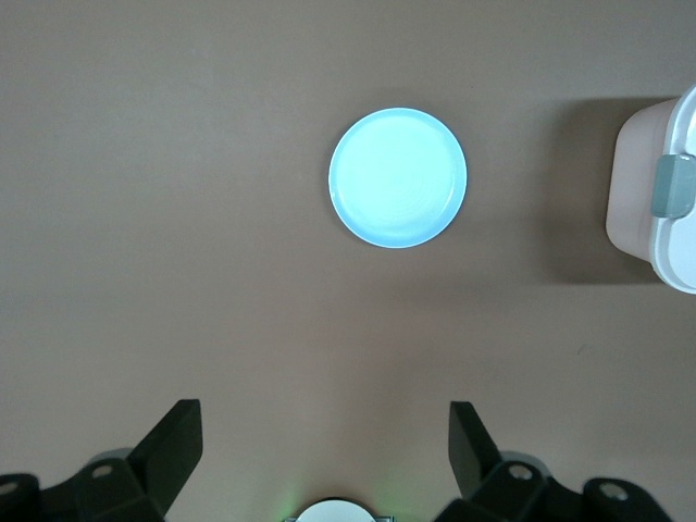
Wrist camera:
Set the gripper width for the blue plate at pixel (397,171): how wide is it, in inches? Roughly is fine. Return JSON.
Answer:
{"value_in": 7}
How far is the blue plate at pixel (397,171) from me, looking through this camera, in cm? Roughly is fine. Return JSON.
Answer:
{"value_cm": 58}
